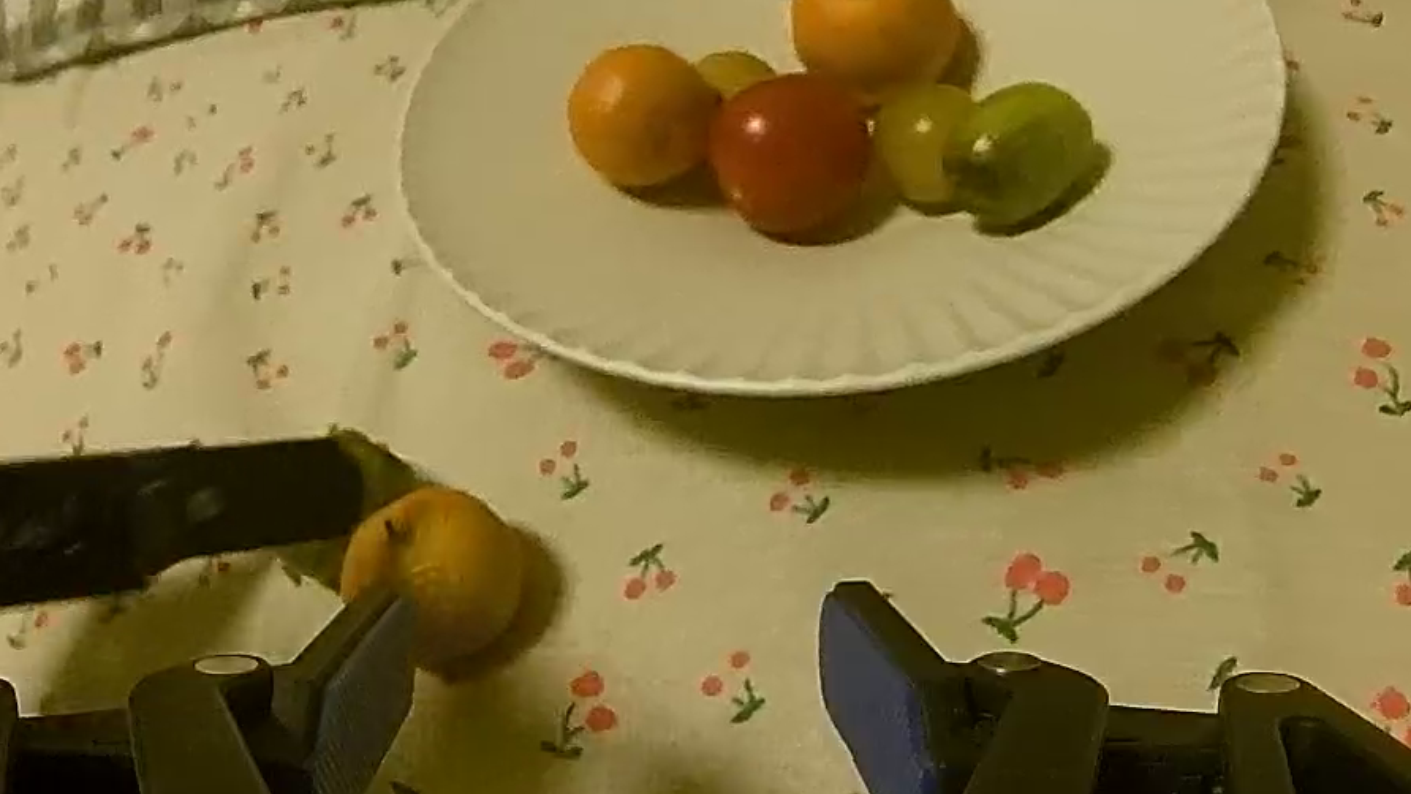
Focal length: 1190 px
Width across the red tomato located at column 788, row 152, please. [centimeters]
4 cm
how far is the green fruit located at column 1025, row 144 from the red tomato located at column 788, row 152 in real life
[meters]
0.05 m
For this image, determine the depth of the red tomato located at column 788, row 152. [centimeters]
26 cm
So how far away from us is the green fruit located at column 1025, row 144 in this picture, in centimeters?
23 cm
